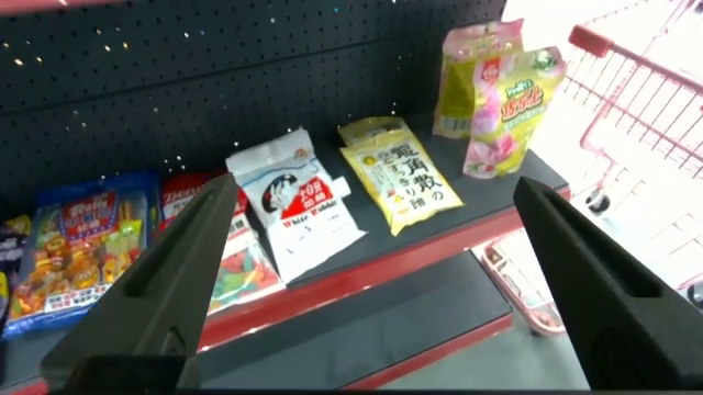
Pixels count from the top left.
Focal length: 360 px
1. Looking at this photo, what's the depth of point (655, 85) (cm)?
52.5
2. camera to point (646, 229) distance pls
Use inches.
42.1
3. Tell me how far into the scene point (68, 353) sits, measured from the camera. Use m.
0.066
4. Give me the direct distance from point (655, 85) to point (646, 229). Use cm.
74.2
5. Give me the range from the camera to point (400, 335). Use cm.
84.3
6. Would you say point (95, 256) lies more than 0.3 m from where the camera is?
Yes
